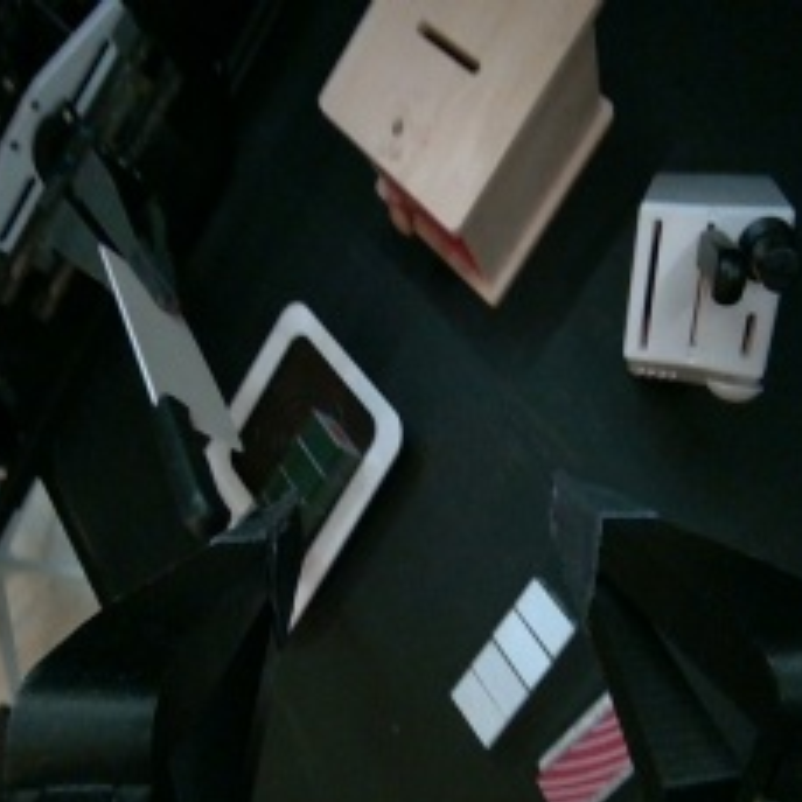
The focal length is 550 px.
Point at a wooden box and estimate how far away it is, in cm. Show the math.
Pixel: (474, 120)
Endpoints: (356, 35), (576, 172)
Size in the image = √((576 - 356)² + (172 - 35)²) = 259 px
Physical size ≈ 18.9 cm
Distance from the camera = focal length × physical size / size in the image = 550 × 18.9 / 259 = 40.1 cm
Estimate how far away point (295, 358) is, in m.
0.497
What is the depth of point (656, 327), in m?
0.351
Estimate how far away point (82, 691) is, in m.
0.072
